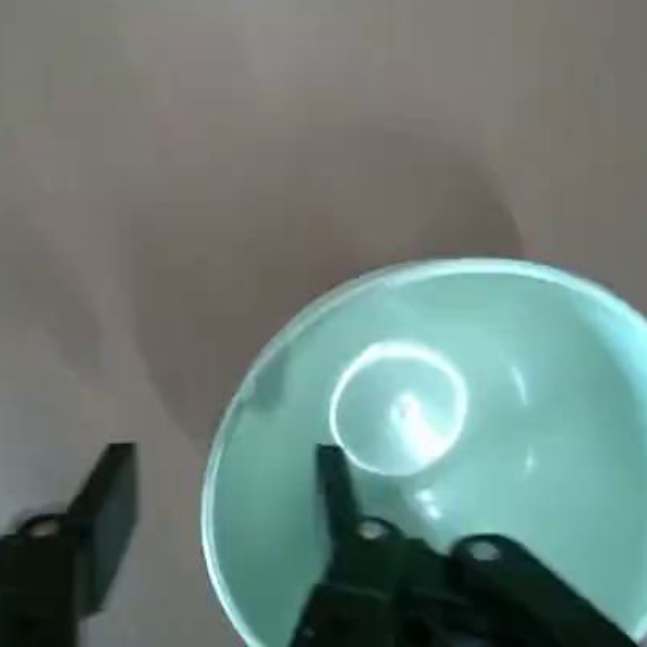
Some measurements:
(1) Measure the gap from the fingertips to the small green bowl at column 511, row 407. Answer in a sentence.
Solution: The small green bowl at column 511, row 407 is located 8.4 centimeters from the end effector's fingertips.
